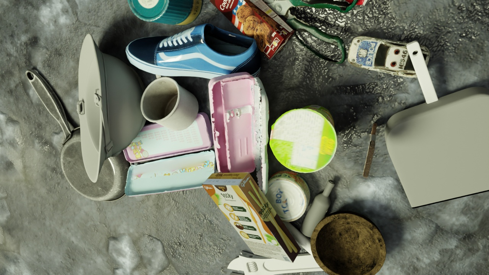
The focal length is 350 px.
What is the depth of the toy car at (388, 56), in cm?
51.9
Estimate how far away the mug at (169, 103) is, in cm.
64.3
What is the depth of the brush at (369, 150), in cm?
50.9
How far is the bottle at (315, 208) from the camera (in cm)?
62.7
